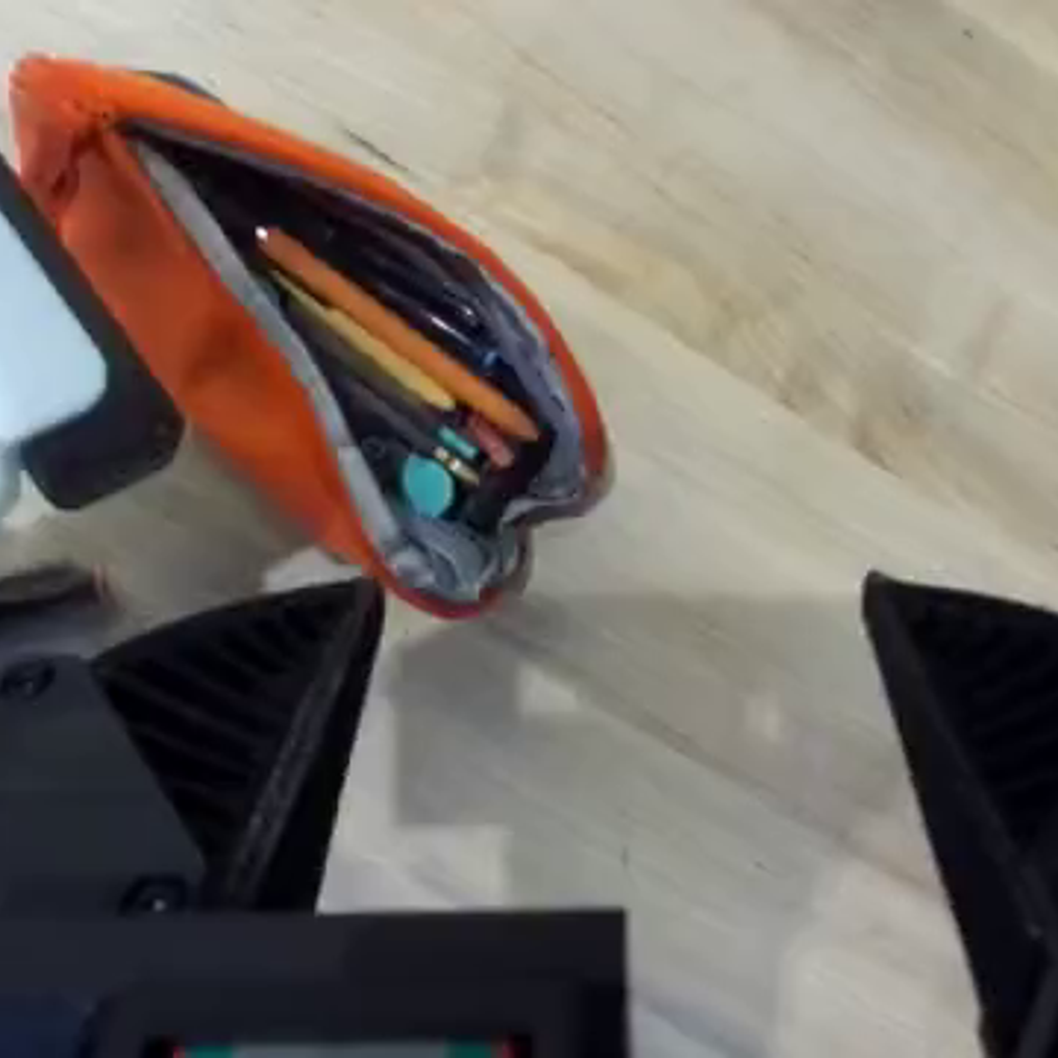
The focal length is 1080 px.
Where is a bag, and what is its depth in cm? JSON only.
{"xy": [345, 339], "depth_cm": 37.7}
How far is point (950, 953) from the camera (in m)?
0.416
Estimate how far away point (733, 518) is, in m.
0.420
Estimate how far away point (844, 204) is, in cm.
43.5
